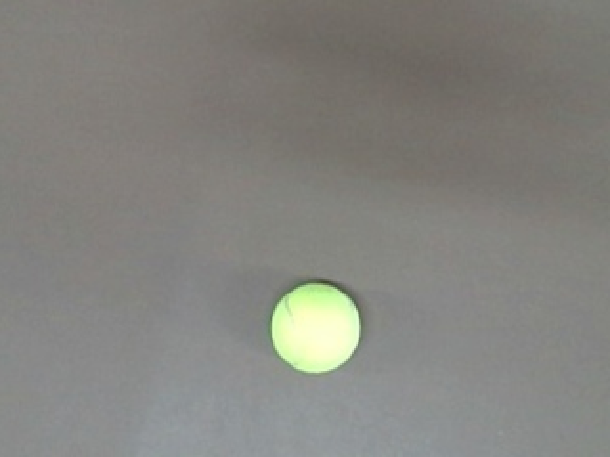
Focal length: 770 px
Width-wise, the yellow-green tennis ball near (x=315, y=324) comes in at 2.6 inches.
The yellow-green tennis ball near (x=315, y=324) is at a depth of 21.9 inches.
